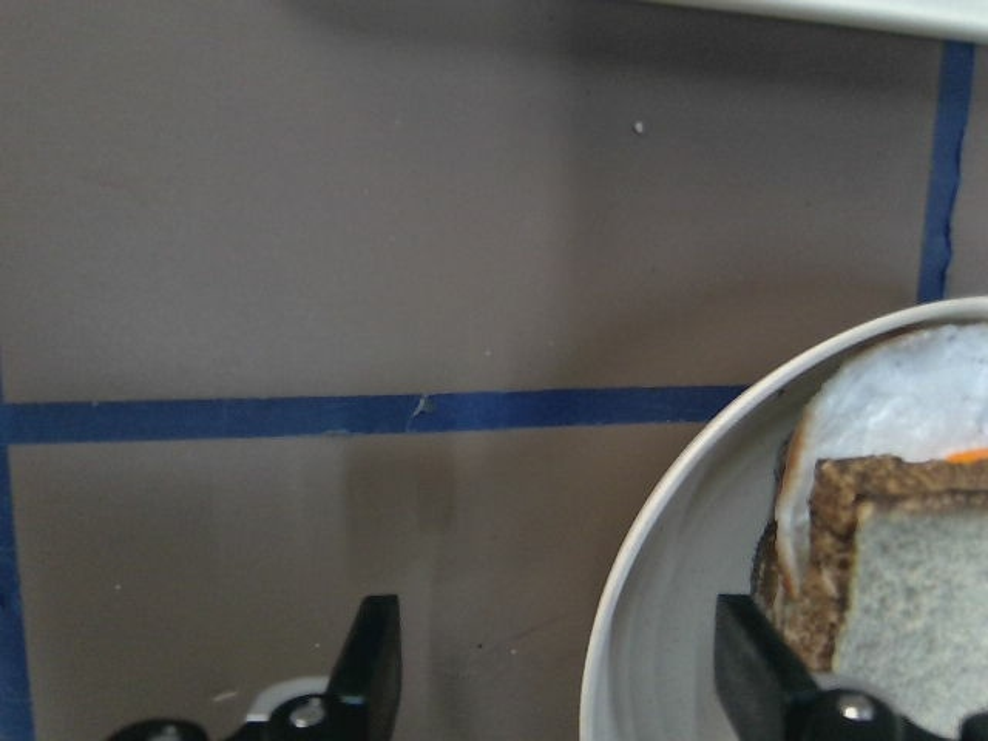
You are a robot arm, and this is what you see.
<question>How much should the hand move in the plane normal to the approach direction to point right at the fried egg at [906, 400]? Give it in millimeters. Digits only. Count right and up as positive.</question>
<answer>(84, 50)</answer>
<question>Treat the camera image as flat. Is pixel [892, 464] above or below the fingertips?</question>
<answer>above</answer>
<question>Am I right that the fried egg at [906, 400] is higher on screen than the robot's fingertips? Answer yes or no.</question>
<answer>yes</answer>
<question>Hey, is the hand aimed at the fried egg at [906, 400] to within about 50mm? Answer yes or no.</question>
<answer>no</answer>
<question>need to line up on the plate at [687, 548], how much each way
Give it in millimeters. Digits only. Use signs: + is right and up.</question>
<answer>(36, 9)</answer>
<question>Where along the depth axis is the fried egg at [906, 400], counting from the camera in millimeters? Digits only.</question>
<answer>169</answer>
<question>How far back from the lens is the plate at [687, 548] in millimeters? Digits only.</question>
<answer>185</answer>
